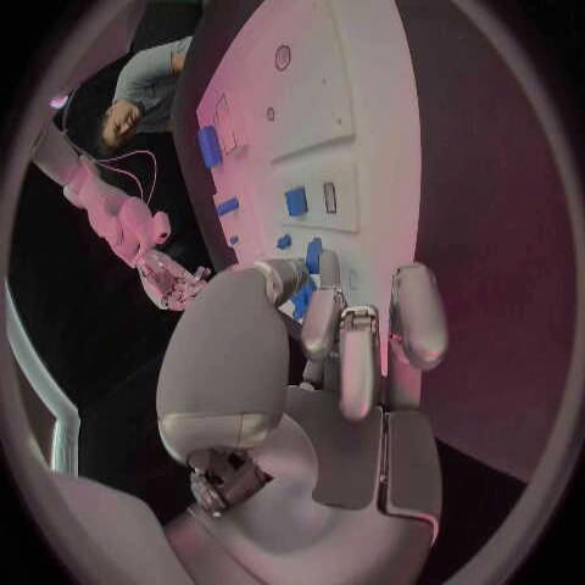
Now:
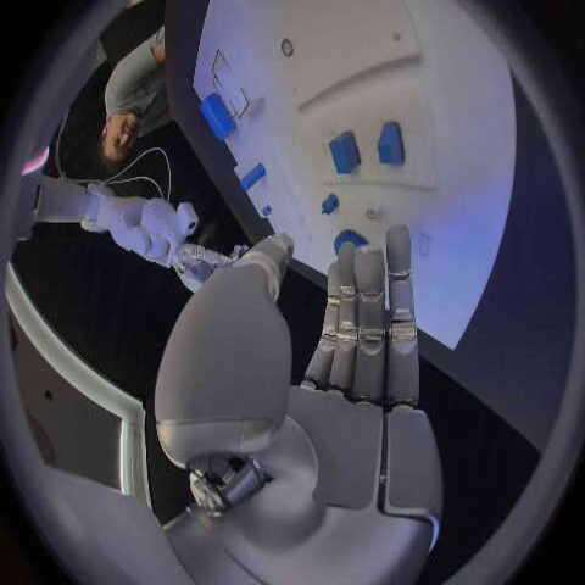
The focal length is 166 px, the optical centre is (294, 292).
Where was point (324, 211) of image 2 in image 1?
[278, 246]
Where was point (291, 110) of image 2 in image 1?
[266, 161]
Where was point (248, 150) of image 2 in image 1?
[227, 183]
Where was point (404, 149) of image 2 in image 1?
[336, 203]
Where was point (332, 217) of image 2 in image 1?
[284, 253]
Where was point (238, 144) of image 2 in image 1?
[220, 176]
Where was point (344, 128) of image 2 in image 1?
[298, 183]
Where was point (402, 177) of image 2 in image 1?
[334, 224]
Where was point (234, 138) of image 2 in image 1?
[219, 170]
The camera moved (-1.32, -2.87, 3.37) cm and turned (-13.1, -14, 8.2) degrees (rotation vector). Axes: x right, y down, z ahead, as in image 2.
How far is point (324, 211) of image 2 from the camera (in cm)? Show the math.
In image 1: (278, 246)
Lens distortion: too large to triangulate
Depth by eye ≈ 16.9 cm
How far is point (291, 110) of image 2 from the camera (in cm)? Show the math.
In image 1: (266, 161)
Lens distortion: too large to triangulate
Depth by eye ≈ 12.0 cm
